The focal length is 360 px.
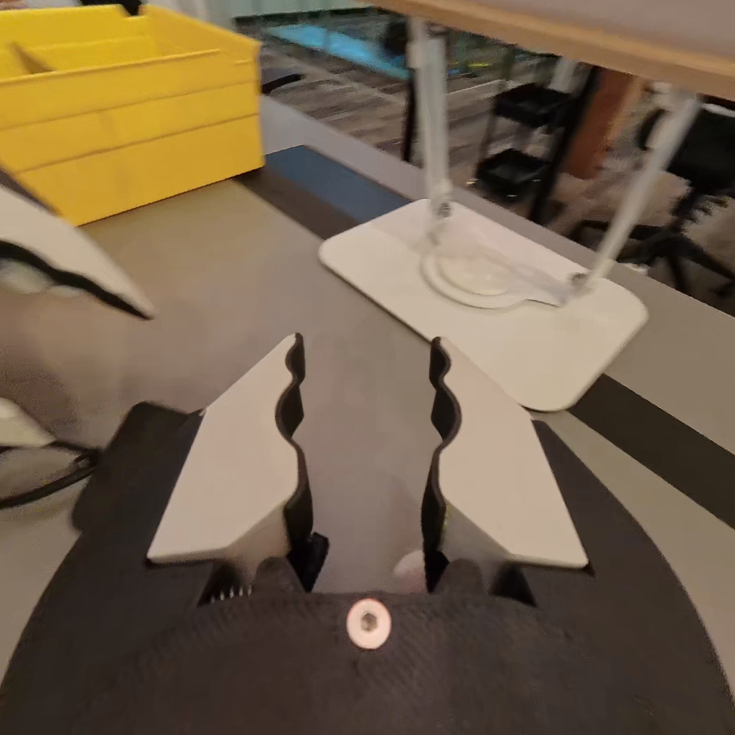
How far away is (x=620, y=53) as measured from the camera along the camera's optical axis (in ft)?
0.45

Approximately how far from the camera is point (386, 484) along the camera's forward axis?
18.3 centimetres

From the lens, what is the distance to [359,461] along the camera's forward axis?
0.625 feet

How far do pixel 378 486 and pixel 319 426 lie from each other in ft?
0.15

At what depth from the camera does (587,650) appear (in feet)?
0.15

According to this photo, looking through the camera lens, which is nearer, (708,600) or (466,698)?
(466,698)

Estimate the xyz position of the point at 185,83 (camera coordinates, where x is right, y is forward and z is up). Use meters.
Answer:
(-0.150, 0.303, 0.232)

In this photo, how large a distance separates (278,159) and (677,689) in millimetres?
493

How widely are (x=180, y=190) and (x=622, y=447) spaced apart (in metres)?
0.42

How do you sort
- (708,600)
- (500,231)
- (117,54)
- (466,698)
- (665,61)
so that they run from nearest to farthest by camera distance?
1. (466,698)
2. (665,61)
3. (708,600)
4. (500,231)
5. (117,54)

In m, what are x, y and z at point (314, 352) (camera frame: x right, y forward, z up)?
(-0.035, 0.238, 0.009)

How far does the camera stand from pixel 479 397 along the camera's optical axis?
99 mm

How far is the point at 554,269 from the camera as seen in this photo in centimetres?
30.6

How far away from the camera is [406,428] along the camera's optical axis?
20.5 cm

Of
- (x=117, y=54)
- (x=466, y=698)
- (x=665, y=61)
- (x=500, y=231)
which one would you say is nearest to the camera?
(x=466, y=698)

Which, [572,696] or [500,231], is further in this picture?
[500,231]

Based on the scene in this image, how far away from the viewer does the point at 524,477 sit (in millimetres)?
76

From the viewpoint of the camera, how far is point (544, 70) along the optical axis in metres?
3.68

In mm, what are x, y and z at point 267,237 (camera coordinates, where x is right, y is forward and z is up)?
(-87, 319, 113)

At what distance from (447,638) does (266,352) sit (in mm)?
209

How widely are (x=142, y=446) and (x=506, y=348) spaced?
8.61 inches

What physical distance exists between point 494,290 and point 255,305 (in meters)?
0.18

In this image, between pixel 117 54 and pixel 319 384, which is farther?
pixel 117 54
